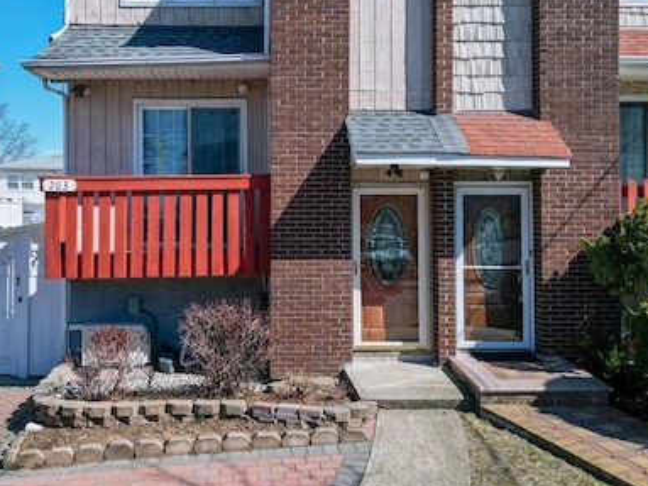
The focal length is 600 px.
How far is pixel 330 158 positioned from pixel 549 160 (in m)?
2.44

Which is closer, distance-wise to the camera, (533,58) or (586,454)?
(586,454)

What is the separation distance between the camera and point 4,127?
4444 cm

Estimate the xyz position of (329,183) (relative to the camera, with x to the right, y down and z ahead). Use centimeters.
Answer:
(5, -73, 729)

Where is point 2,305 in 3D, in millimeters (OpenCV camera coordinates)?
(-4216, 826, 7534)

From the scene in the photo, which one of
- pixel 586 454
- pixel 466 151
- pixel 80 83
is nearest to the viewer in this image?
pixel 586 454

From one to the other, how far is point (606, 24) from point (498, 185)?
2316 millimetres

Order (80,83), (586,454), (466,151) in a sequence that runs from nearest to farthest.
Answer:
(586,454) < (466,151) < (80,83)

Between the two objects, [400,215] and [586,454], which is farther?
[400,215]

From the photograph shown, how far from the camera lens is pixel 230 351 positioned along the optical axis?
6434 mm

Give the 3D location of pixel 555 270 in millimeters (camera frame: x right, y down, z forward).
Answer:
(2779, 303, 7731)

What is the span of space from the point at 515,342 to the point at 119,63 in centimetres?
615

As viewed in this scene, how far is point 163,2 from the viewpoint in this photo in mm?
8581

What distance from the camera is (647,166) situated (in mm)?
9296

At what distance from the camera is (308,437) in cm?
559

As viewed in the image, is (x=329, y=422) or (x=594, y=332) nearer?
(x=329, y=422)

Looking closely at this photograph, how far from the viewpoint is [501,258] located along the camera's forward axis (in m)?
7.93

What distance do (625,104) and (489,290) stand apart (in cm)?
375

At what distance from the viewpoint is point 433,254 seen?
25.0 feet

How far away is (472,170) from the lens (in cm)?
762

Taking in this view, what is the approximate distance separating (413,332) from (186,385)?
290 centimetres

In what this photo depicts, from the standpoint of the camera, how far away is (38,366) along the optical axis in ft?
25.0

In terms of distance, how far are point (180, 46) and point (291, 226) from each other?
2994 millimetres
